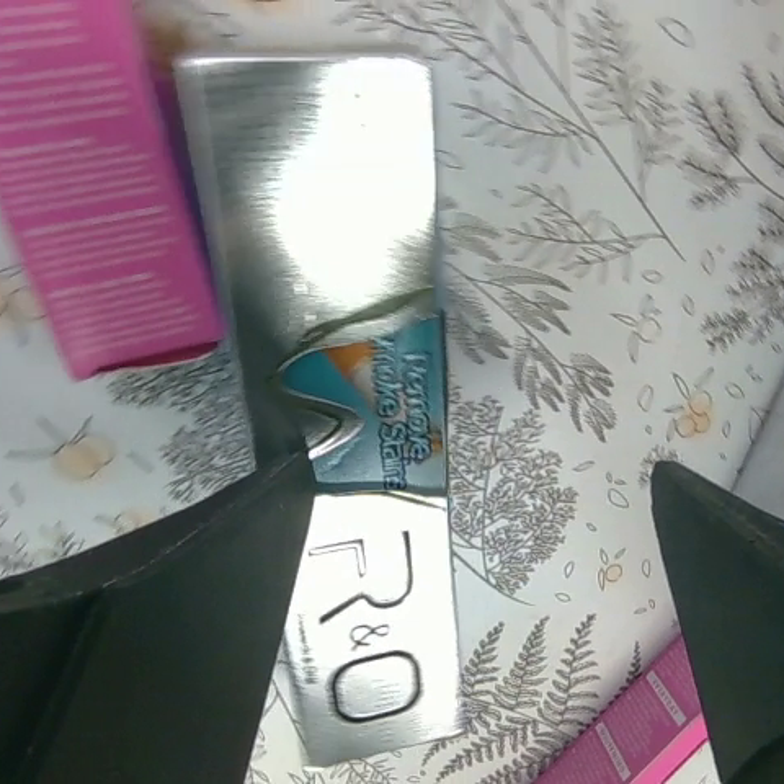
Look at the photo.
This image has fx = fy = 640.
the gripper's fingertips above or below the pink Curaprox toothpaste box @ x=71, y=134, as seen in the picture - below
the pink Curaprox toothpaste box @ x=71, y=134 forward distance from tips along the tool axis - 3.3 cm
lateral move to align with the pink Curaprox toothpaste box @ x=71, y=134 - 7.7 cm to the left
